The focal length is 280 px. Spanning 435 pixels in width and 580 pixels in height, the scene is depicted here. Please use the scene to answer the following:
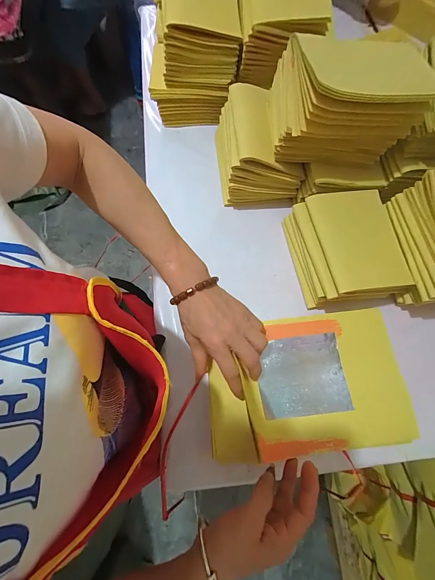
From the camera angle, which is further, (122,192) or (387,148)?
(387,148)

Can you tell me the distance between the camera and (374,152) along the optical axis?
39.7cm

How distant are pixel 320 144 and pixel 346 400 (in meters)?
0.33

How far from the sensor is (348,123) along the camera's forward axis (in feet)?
1.10

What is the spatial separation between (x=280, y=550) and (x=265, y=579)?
46.91 inches

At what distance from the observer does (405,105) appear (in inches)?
12.45

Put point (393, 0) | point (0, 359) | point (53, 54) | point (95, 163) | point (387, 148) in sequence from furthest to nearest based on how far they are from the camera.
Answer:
point (53, 54) > point (393, 0) > point (387, 148) > point (95, 163) > point (0, 359)

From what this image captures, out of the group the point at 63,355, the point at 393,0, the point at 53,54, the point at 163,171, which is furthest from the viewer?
the point at 53,54

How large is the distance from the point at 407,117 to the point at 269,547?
0.48m

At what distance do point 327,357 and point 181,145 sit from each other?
480 mm

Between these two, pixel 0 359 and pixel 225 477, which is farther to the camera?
pixel 225 477

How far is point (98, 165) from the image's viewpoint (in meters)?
0.29

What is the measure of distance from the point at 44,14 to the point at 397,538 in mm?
2363

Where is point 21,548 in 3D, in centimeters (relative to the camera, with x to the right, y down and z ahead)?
(-9.1, 11.9, 12.8)

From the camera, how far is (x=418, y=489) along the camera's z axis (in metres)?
0.58

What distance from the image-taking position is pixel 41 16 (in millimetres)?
1292

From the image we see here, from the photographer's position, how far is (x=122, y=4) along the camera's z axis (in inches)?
49.80

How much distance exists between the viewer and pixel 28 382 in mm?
144

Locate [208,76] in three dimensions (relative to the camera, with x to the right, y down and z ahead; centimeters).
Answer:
(-1.5, -36.9, 47.8)

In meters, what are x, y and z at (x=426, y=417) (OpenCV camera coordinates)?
(0.298, 0.182, 0.394)

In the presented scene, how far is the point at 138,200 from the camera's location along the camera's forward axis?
31.2 centimetres

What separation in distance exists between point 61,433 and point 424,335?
488mm
